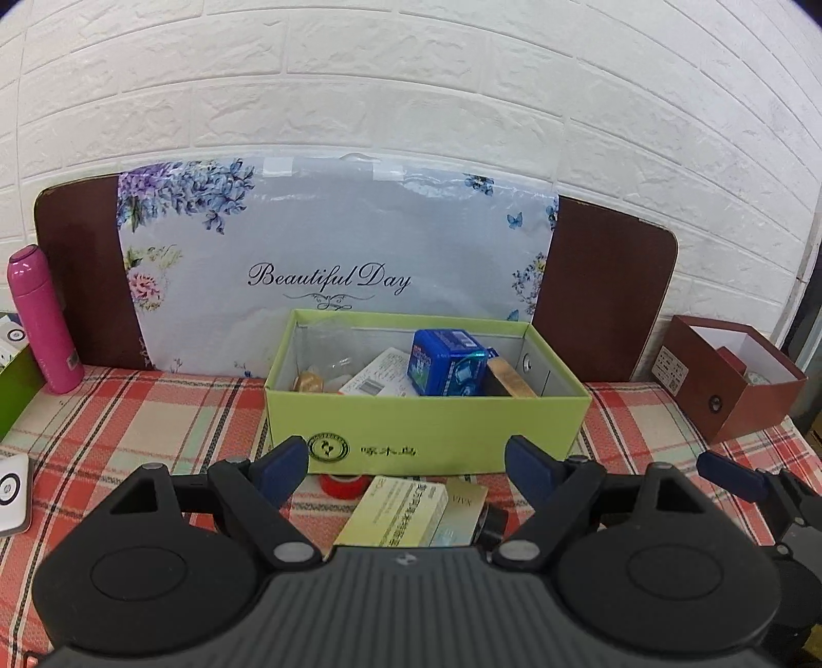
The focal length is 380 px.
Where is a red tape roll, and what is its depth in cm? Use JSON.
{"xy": [340, 484], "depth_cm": 31.3}
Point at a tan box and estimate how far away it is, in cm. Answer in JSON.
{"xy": [509, 378], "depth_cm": 35.4}
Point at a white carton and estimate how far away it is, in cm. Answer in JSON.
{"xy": [380, 373], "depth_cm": 38.7}
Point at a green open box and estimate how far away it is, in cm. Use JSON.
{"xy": [427, 422], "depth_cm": 29.6}
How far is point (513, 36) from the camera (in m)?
0.283
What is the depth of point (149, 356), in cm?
41.2
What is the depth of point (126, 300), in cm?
36.6
